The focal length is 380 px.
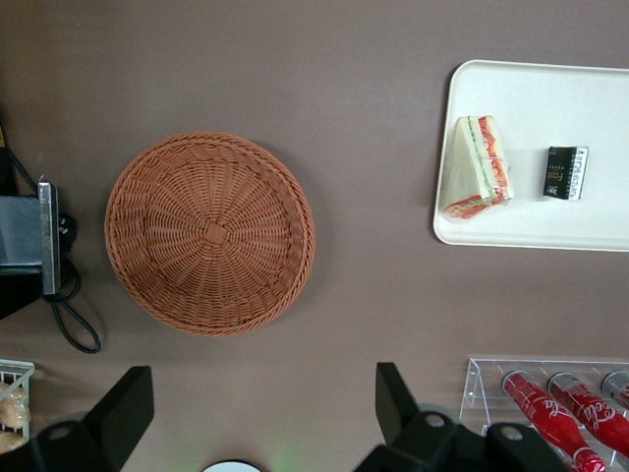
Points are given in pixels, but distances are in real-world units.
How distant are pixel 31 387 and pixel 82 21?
588 millimetres

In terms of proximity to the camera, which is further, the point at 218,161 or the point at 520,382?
the point at 520,382

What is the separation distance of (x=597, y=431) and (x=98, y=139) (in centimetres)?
84.7

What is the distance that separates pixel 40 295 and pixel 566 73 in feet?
2.75

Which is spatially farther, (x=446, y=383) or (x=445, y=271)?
(x=446, y=383)

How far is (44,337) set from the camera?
624 millimetres

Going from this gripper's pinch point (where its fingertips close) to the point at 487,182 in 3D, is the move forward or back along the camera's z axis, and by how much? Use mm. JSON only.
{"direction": "forward", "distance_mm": 323}

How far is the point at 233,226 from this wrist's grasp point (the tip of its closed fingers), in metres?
0.43

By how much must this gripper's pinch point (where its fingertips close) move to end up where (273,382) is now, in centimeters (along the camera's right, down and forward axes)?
(-6.3, 19.0, 49.1)

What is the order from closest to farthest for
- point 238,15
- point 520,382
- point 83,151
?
point 238,15 < point 83,151 < point 520,382

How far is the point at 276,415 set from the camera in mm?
671

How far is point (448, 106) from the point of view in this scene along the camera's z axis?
547 millimetres

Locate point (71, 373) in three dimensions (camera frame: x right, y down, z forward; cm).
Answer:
(-41.7, 22.4, 64.1)

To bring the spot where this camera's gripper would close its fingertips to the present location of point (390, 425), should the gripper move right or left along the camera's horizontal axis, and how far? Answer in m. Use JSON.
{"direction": "right", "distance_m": 0.037}

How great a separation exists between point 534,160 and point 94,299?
0.72 meters

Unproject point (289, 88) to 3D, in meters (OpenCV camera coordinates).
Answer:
(-0.039, -0.215, 0.538)

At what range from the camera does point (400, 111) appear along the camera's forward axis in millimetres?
550

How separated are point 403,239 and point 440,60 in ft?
0.86

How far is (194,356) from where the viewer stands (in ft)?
2.10

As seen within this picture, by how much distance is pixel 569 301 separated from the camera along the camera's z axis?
2.063 feet

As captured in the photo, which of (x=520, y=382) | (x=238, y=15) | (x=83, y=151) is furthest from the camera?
(x=520, y=382)

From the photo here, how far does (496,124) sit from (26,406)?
34.25 inches

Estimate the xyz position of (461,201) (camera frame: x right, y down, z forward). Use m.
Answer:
(0.199, -0.055, 0.525)

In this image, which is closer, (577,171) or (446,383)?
(577,171)

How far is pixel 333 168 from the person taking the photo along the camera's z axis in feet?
1.86

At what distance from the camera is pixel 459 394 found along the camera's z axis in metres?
0.67

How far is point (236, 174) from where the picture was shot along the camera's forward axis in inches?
21.70
